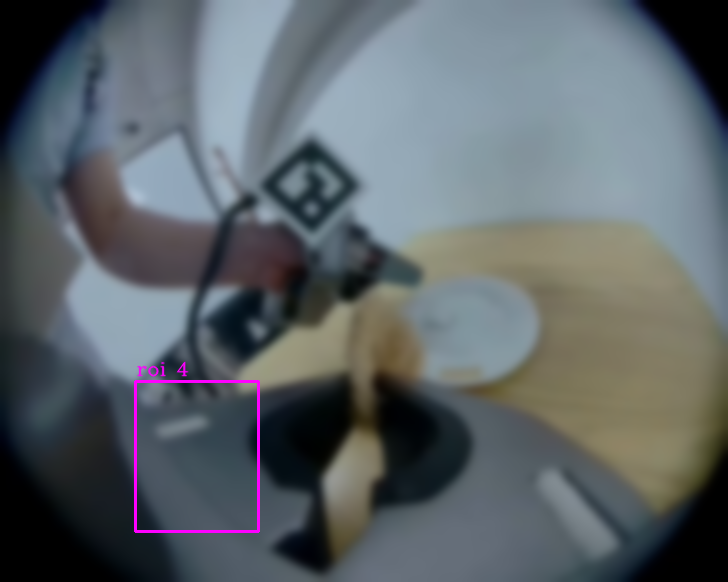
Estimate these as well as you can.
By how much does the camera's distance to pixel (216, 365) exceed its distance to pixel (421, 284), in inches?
30.3 inches

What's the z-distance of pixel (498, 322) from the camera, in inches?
5.8 inches

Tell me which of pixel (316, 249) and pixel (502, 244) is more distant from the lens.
pixel (502, 244)

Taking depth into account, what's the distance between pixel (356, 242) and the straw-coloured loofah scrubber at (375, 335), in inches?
3.2 inches

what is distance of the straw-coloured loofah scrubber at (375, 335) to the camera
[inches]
4.5 inches

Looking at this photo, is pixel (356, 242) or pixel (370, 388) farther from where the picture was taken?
pixel (356, 242)

